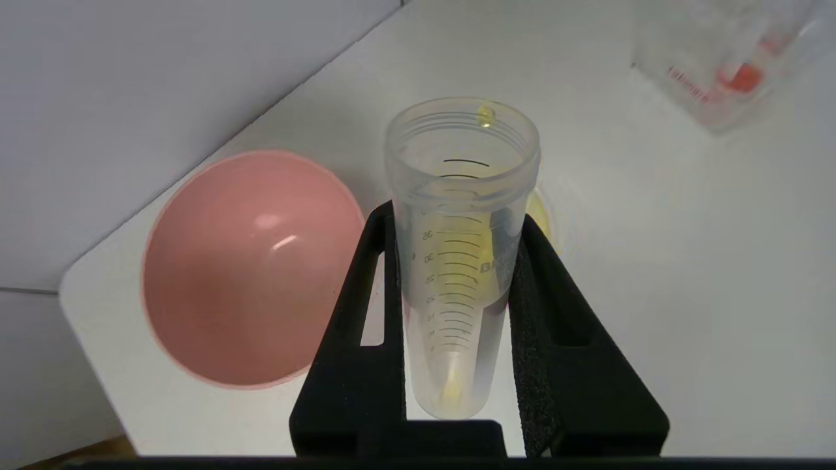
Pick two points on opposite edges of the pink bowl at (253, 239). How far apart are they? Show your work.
Actual span: about 14.8 cm
Edge pixels: (198, 376), (291, 153)
Span in the image = sqrt((291 - 198)^2 + (376 - 153)^2) = 242 px
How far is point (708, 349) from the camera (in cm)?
29.4
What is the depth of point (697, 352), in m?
0.294
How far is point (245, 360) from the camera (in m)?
0.275
